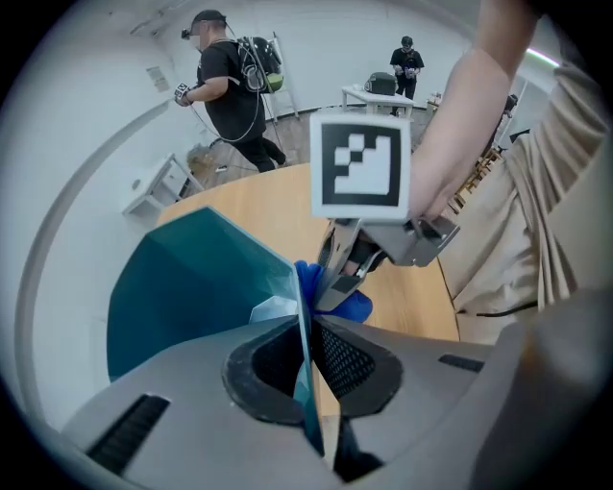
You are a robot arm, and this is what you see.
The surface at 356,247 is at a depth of thirteen centimetres.
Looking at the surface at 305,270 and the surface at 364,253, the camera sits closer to the surface at 364,253.
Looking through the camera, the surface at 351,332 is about eight centimetres away.
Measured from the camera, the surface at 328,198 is ten centimetres away.
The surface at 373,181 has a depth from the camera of nine centimetres.
